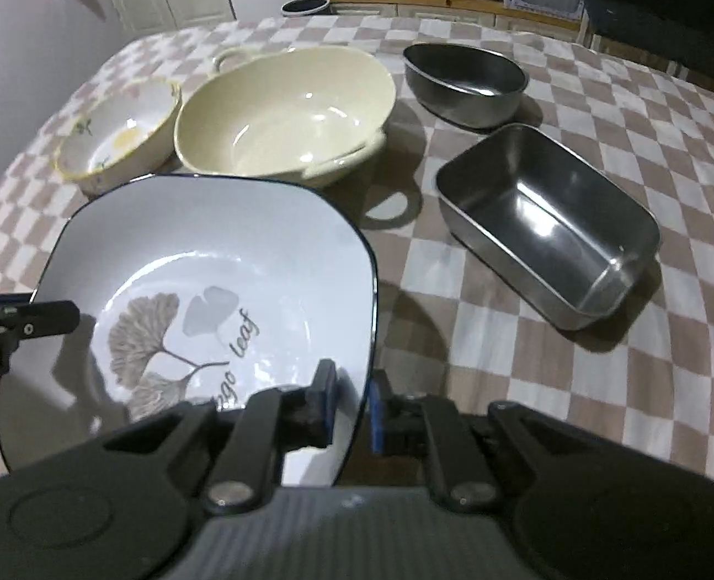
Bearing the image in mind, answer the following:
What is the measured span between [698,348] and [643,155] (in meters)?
0.191

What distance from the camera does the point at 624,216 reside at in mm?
231

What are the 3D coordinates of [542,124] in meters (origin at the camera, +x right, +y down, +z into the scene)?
(0.170, -0.151, 0.326)

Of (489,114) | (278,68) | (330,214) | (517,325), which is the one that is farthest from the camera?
(278,68)

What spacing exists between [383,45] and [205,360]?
0.400 m

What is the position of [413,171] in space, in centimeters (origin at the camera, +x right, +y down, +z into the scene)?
(4.4, -9.2, 30.7)

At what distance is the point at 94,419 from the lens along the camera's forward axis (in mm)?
179

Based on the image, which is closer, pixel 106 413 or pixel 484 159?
pixel 106 413

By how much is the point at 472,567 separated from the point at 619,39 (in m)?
1.779

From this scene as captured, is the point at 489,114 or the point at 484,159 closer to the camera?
the point at 484,159

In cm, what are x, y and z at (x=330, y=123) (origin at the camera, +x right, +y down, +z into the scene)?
(-2.3, -14.6, 33.8)

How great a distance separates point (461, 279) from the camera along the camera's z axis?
25.6 cm

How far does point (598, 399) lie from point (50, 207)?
1.694 feet

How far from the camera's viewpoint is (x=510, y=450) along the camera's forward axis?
70mm

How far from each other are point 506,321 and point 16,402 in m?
0.283

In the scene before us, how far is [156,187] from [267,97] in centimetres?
20.1

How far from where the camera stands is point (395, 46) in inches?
16.04

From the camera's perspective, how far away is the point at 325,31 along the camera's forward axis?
0.450 meters

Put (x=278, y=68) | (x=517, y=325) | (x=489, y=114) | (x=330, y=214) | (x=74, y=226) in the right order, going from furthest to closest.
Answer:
(x=278, y=68)
(x=489, y=114)
(x=517, y=325)
(x=74, y=226)
(x=330, y=214)

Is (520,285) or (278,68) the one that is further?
(278,68)

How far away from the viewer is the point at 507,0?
147.2cm

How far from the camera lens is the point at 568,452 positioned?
2.70 inches

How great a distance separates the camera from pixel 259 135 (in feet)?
1.144
